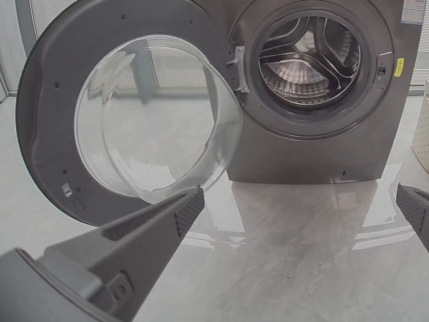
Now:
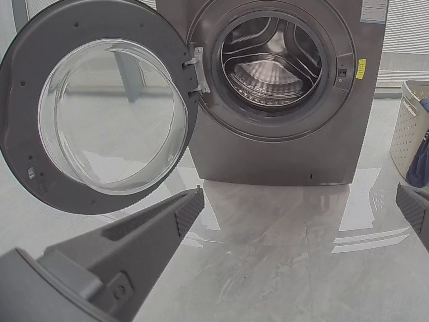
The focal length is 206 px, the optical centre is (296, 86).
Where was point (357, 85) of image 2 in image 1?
[394, 82]
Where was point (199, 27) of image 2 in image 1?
[239, 25]
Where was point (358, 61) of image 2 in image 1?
[397, 60]
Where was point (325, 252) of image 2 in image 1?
[363, 246]
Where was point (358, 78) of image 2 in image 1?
[396, 76]
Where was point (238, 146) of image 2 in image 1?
[273, 146]
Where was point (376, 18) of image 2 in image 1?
[414, 19]
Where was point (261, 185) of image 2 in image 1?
[292, 184]
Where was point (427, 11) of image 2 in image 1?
out of view
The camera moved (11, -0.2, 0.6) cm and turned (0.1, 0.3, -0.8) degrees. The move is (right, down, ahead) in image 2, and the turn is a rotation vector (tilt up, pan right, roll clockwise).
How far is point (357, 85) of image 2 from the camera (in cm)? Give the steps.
In image 1: (394, 82)
Lens distortion: too large to triangulate
Estimated depth ≈ 54.5 cm
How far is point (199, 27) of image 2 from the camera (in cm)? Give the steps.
In image 1: (239, 25)
Lens distortion: too large to triangulate
Estimated depth ≈ 47.8 cm
